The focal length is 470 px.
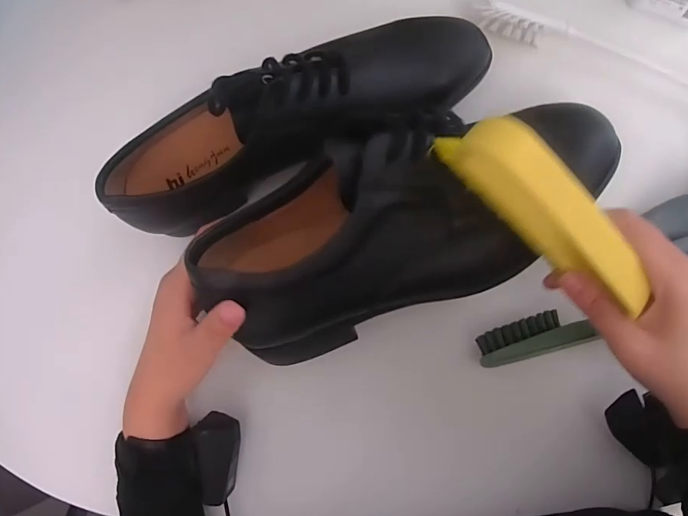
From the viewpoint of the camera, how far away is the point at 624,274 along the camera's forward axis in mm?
202

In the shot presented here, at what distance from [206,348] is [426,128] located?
178 millimetres

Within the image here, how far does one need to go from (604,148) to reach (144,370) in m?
0.339

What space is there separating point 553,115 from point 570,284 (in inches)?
4.94

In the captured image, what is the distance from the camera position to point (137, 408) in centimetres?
28.4

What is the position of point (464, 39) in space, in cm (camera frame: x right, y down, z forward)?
(8.4, -16.3, 31.2)

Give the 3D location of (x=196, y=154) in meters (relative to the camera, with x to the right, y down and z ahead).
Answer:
(-0.110, -0.077, 0.332)

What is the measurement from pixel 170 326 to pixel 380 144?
165mm

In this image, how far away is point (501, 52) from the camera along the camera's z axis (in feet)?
1.081

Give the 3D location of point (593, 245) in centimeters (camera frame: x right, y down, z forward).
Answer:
(11.6, -0.8, 19.9)

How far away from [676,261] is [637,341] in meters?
0.049

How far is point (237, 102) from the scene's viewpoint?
0.256 m

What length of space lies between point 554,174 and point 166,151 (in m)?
0.270

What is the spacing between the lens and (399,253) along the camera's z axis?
0.268 m

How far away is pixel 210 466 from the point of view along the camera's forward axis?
1.026ft

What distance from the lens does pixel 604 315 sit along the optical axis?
22.2 centimetres

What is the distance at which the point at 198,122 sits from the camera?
33.4 cm

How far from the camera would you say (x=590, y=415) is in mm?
282
